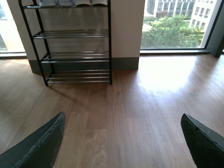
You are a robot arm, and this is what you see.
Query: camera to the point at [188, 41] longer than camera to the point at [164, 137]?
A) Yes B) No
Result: A)
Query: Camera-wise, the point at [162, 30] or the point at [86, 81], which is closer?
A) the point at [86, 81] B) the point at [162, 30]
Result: A)
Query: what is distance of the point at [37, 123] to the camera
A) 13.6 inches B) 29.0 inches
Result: B)
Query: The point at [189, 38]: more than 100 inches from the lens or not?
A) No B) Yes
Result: A)
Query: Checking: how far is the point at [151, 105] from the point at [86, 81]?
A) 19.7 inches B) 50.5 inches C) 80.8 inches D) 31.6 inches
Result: A)
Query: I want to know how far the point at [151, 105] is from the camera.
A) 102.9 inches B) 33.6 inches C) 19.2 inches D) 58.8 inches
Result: B)
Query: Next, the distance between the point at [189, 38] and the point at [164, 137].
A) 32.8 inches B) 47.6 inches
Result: B)
